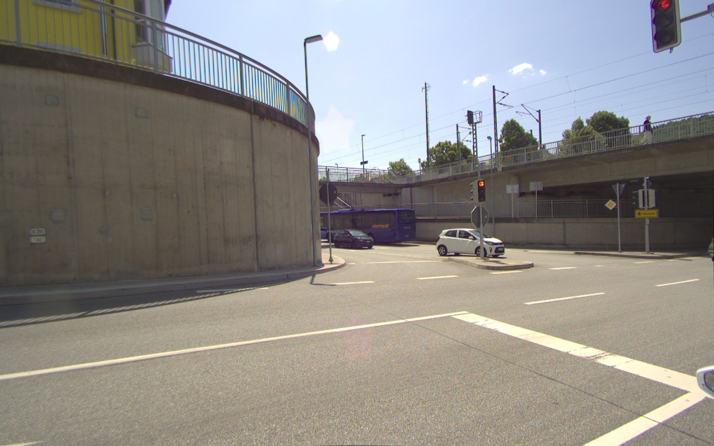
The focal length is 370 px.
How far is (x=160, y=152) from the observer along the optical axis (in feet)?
28.7

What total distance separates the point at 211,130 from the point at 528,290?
347 inches

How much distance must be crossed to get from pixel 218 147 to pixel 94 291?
179 inches

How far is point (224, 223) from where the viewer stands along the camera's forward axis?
10.0 meters

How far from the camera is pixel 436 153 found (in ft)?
241

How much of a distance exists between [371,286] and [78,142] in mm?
6937

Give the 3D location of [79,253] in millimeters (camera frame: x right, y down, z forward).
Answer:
(-5870, 561, 7669)

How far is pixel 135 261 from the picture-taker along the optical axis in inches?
329

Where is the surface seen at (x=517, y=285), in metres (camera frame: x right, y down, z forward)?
(3.88, 1.42, 9.02)

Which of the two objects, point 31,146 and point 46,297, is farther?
point 31,146

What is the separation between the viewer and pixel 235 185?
10.4 m

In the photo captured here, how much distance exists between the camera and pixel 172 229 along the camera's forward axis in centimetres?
892

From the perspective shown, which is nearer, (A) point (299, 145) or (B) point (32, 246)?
(B) point (32, 246)

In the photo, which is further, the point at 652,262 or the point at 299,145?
the point at 652,262

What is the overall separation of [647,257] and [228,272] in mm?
18681

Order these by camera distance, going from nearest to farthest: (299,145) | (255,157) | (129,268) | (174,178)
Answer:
1. (129,268)
2. (174,178)
3. (255,157)
4. (299,145)

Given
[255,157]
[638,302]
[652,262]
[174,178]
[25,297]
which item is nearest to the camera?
[25,297]

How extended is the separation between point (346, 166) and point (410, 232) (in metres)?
8.74

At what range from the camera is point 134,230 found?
8320 mm

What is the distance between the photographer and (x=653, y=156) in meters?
24.1

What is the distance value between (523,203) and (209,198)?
2759 centimetres

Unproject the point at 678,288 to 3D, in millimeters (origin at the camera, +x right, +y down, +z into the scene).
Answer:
(7826, 1487, 8976)

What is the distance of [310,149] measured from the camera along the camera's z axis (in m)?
15.2
